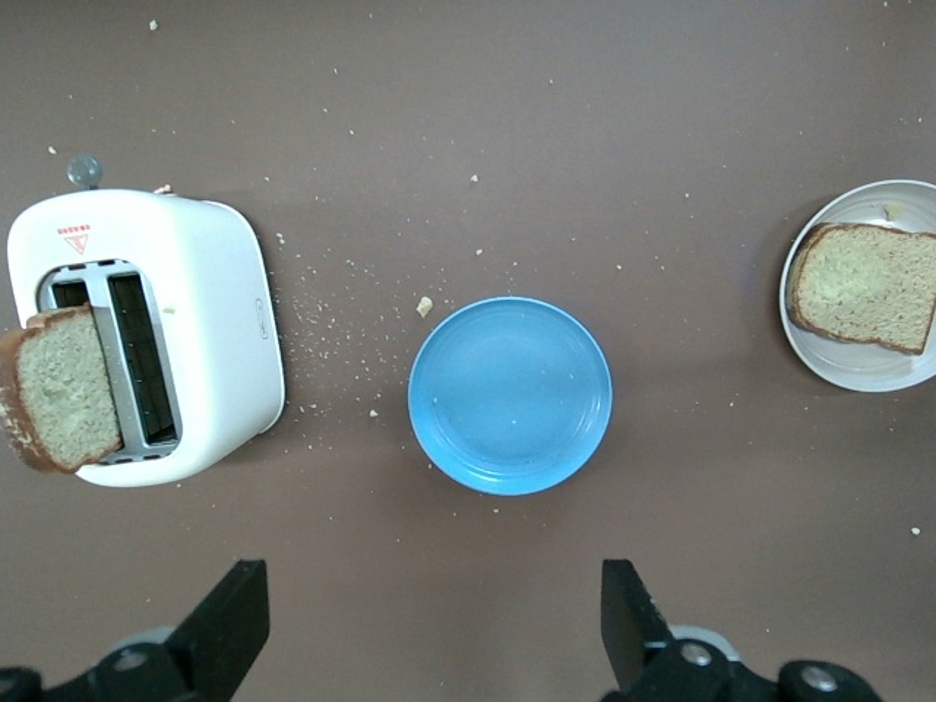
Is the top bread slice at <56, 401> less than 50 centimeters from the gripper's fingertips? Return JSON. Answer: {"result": true}
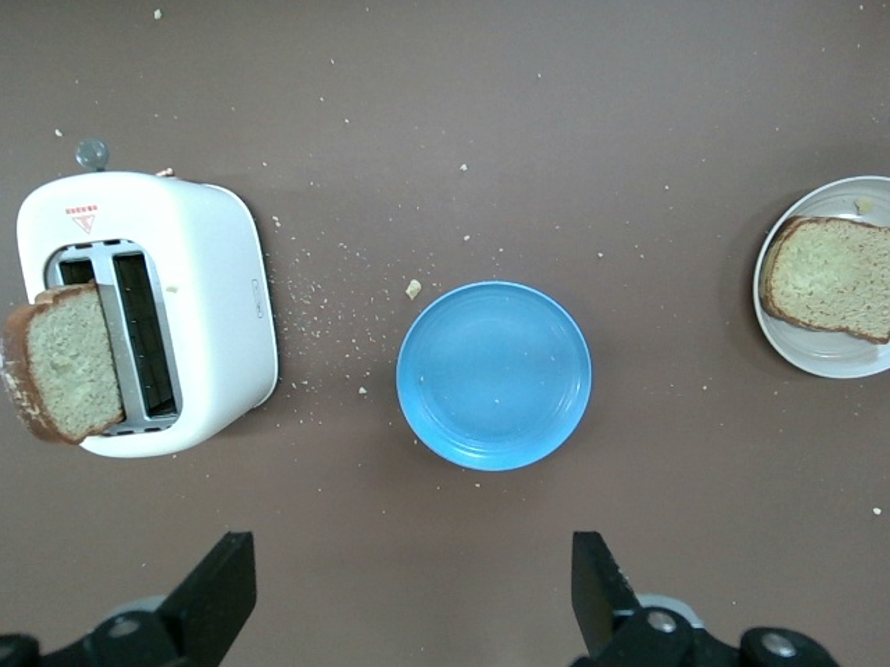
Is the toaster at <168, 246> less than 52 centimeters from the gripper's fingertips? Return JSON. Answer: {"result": true}
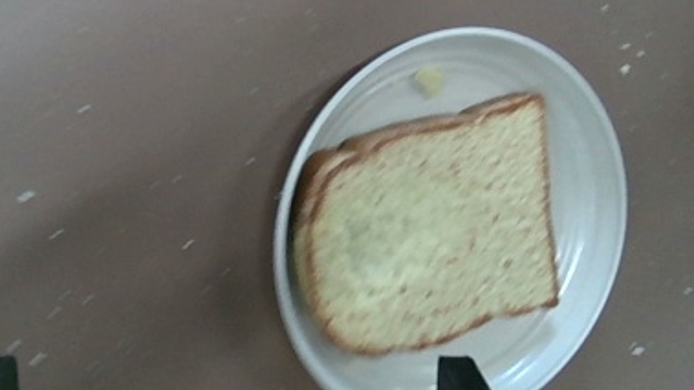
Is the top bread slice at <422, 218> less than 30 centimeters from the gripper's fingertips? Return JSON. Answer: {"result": true}
